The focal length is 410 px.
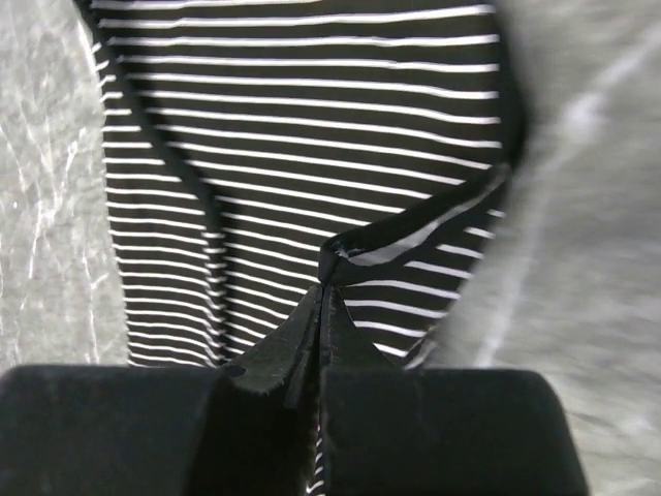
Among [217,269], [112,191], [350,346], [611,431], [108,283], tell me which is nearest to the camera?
[350,346]

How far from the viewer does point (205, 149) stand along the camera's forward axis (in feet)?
0.78

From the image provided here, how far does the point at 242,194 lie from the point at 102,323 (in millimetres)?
194

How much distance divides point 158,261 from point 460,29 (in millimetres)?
224

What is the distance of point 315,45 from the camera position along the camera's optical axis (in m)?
0.20

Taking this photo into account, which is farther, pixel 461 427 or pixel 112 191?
pixel 112 191

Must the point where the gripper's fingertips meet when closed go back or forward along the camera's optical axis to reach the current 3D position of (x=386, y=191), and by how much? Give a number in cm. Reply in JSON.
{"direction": "forward", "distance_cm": 4.9}

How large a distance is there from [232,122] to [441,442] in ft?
0.73

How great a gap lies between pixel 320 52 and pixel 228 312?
16.5 centimetres

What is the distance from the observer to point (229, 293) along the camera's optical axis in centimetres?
25.8

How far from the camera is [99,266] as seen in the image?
0.31 m

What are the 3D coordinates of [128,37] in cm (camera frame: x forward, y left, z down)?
(23.9, 12.5, -12.4)

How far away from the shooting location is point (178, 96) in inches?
9.29

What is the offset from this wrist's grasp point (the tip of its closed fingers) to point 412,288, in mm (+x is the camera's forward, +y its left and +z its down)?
(52, -42, 3)

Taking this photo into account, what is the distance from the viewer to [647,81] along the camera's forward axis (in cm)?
14.9

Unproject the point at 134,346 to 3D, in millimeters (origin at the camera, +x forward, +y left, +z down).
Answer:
(303, 153, 76)

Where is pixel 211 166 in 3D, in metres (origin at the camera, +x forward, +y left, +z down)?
(0.238, 0.075, -0.047)

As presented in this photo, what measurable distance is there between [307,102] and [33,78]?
0.726ft

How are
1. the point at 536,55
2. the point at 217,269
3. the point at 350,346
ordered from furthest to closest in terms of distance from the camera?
the point at 217,269 > the point at 536,55 > the point at 350,346

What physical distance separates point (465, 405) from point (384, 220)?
0.16m

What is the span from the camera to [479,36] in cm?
16.5

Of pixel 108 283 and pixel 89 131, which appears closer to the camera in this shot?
pixel 89 131

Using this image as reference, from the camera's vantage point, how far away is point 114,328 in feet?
1.07

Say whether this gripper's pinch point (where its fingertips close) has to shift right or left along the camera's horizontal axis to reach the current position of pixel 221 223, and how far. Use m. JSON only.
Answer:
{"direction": "left", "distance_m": 0.065}

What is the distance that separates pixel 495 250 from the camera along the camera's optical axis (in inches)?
7.38

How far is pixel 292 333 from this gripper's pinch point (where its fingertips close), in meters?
0.05
